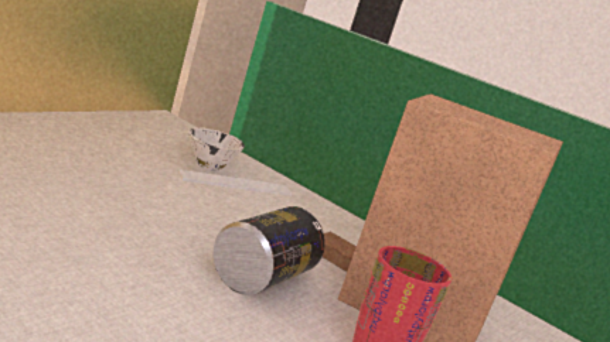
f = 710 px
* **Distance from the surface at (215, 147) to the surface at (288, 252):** 32.4cm
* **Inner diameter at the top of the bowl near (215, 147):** 7.6cm
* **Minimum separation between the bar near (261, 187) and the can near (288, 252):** 19.1cm
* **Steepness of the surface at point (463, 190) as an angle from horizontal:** 90°
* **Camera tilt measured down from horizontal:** 17°
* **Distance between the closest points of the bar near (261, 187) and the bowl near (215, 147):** 2.1cm
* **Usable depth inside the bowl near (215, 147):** 4.1cm
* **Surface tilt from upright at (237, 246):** 0°
